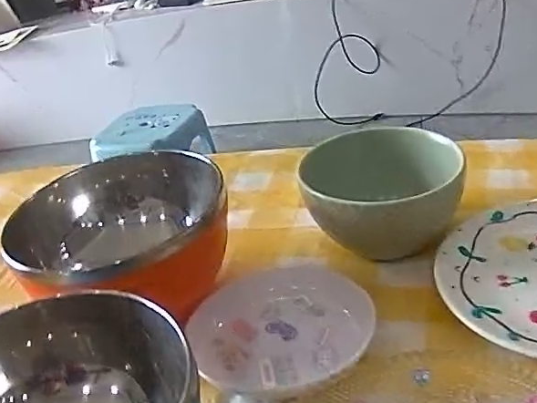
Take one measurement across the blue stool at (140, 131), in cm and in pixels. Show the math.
True size ~ 22.3 cm
Opposite edges: (95, 134), (208, 128)
Size in pixels = sqrt((208 - 95)**2 + (134 - 128)**2) = 113 px
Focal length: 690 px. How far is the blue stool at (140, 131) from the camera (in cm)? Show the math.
Distance from the camera = focal length * true size / size in pixels = 690 * 22.3 / 113 = 136.2 cm
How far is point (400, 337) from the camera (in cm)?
33.1
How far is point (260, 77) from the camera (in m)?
1.46
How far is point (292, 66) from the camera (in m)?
1.43
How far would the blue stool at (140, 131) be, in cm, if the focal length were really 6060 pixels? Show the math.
Distance from the camera = focal length * true size / size in pixels = 6060 * 22.3 / 113 = 1195.9 cm
